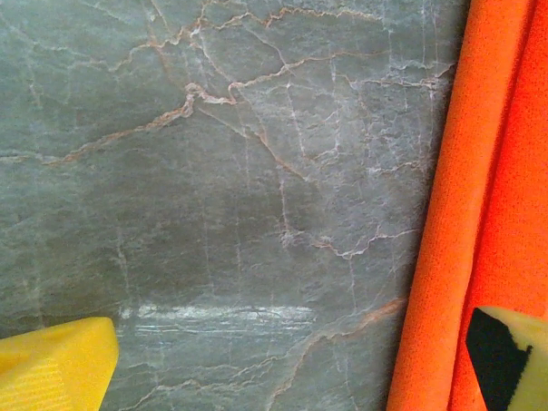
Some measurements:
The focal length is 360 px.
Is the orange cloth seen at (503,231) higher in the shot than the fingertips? Yep.
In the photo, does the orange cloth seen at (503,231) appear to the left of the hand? nope
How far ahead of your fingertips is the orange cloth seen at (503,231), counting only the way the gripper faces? 5.3 cm ahead.
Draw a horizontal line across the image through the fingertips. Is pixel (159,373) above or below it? Pixel (159,373) appears below the fingertips in the image.
